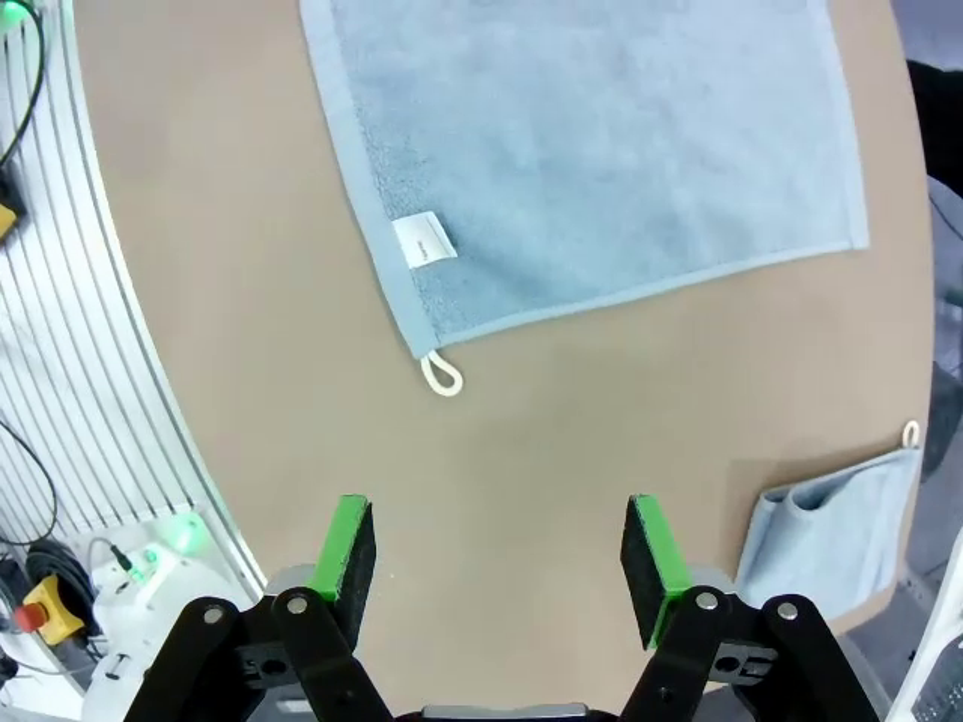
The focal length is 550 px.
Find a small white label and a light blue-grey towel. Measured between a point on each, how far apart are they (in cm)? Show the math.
Small white label: pixel (423, 239), depth ≈ 31.5 cm
Light blue-grey towel: pixel (607, 151), depth ≈ 30.2 cm
Gap across the image ≈ 12.1 cm
Depth gap = 31.5 - 30.2 = 1.3 cm
Straight-line distance = √(gap across the image² + depth gap²) = √(12.1² + 1.3²) = 12.2 cm
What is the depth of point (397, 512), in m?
0.376
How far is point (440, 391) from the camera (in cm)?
34.5
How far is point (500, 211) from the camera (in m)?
0.311
